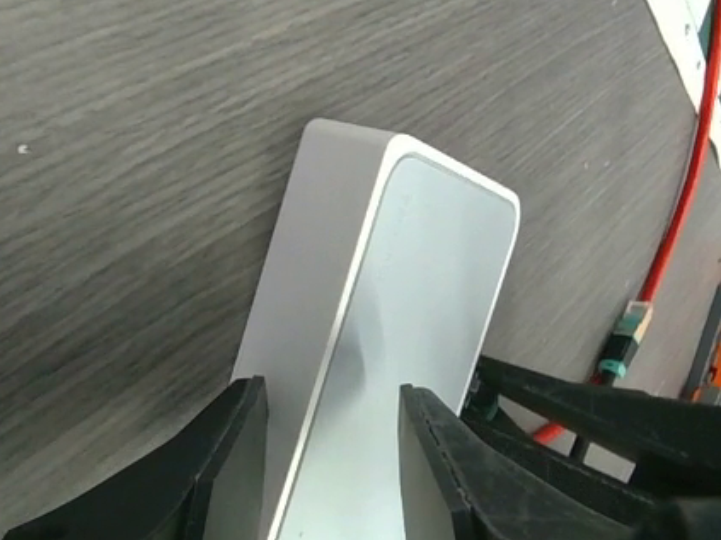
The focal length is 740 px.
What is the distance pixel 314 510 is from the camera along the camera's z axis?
15.8cm

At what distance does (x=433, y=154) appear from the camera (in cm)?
15.6

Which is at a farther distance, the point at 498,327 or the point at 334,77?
the point at 498,327

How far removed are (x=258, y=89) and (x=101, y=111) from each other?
0.113ft

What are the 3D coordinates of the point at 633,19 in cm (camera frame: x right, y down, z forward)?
(10.2, -9.4, 28.1)

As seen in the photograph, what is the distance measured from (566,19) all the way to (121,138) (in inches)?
6.55

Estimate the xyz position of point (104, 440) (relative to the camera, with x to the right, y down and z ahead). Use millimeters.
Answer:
(-48, 32, 135)

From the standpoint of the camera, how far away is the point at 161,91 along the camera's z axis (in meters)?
0.125

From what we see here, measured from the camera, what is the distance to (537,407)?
222mm

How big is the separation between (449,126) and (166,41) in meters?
0.095

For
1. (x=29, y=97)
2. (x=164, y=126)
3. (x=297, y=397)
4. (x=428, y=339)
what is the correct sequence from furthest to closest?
(x=428, y=339) > (x=297, y=397) > (x=164, y=126) > (x=29, y=97)

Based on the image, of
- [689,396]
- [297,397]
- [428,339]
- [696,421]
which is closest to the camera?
[297,397]

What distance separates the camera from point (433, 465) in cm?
9.4

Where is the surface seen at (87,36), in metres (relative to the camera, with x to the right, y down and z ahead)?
(-0.041, -0.035, 0.112)

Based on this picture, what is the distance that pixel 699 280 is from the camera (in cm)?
50.4

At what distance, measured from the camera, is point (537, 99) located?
236 millimetres

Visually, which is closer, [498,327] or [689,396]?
[498,327]

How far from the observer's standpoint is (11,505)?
0.123 metres

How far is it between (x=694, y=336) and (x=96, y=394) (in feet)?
1.673

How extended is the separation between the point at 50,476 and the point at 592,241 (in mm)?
244

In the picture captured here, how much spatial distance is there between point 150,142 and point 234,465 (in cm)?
5.8

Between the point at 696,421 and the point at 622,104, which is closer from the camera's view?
the point at 696,421

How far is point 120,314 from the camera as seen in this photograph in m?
0.131
